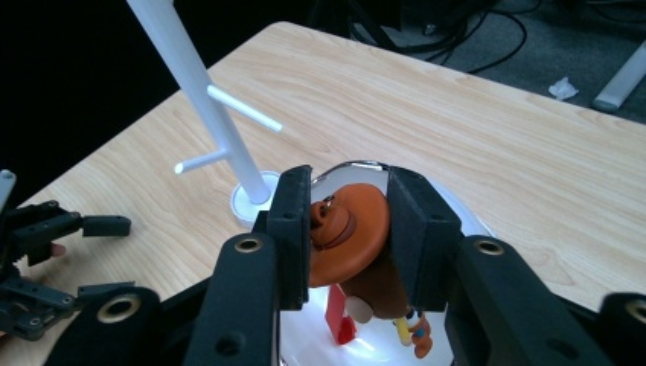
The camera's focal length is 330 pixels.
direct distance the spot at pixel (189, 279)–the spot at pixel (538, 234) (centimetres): 28.9
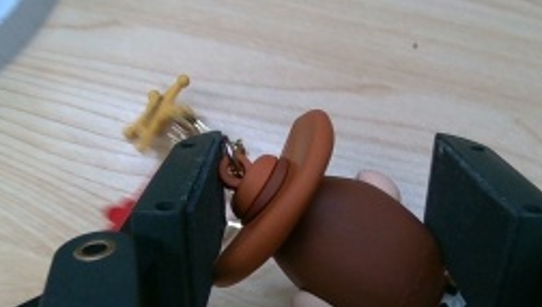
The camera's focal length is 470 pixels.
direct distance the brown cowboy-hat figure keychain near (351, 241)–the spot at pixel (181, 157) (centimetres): 3.6
